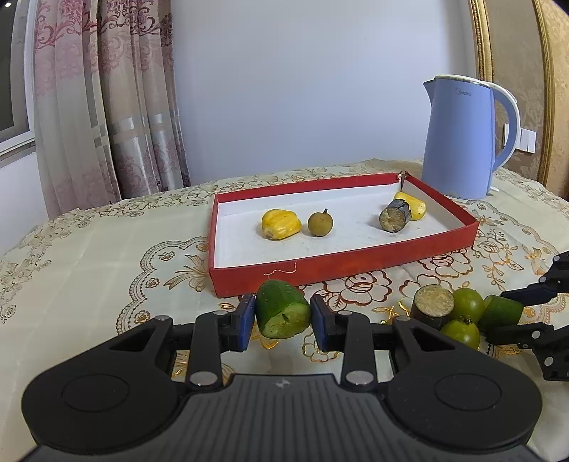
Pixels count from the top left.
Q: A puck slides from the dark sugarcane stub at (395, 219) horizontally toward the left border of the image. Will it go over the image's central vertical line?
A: Yes.
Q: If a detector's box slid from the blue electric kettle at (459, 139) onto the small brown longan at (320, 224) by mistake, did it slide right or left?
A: Left.
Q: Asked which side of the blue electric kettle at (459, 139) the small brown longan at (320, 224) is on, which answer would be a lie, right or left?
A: Right.
